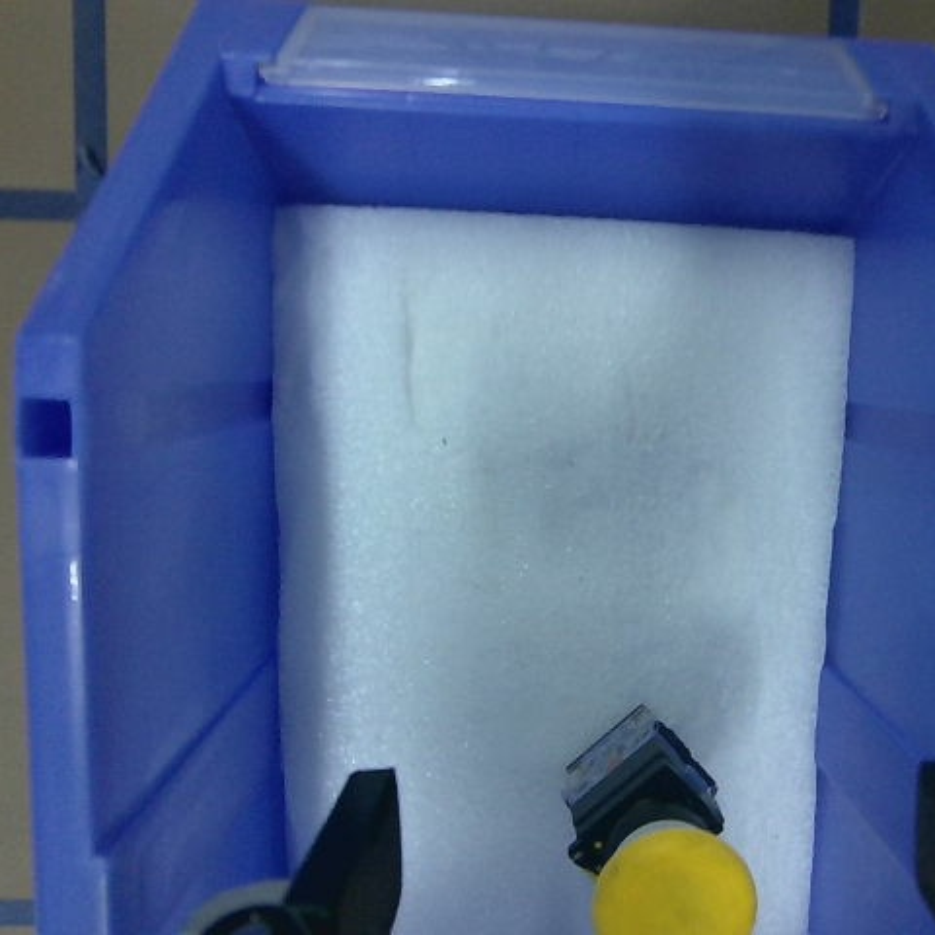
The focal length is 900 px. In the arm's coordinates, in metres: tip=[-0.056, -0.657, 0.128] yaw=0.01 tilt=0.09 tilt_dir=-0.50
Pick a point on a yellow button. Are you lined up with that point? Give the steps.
Yellow button: pixel (674, 881)
Where the gripper would land: (597, 619)
Gap right in the picture ~ 0.009 m
Gap up in the picture ~ -0.033 m
Picture right, in the arm's axes = (cos(yaw), sin(yaw)) = (cos(0.01), sin(0.01)) = (1.000, 0.010)
Picture up, in the arm's axes = (-sin(yaw), cos(yaw)) = (-0.010, 1.000)
Move = gap right * picture right + gap up * picture up = 0.009 * (1.000, 0.010) + (-0.033) * (-0.010, 1.000) = (0.009, -0.033) m
Target = tip + move = (-0.056, -0.657) + (0.009, -0.033) = (-0.047, -0.690) m
Length of the move = sqrt(0.009**2 + (-0.033)**2) = 0.034 m
Lined up (within 0.02 m)? 0.034 >= 0.02, so no
